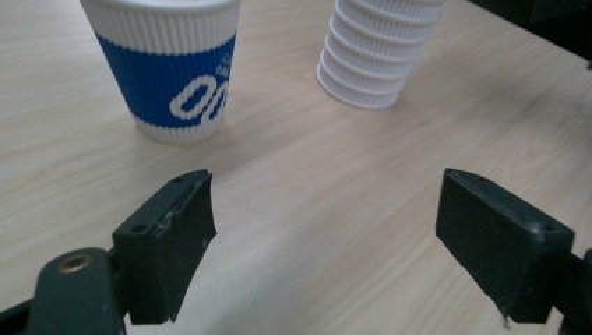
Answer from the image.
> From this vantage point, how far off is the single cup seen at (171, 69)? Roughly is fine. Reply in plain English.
Roughly 15 centimeters from the viewpoint.
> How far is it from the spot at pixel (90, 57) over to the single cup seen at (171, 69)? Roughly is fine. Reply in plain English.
About 14 centimeters.
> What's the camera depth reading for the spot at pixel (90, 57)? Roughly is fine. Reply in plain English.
Roughly 23 centimeters from the viewpoint.
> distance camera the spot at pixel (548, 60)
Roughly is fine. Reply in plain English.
Roughly 42 centimeters from the viewpoint.
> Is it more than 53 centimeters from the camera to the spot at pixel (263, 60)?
no
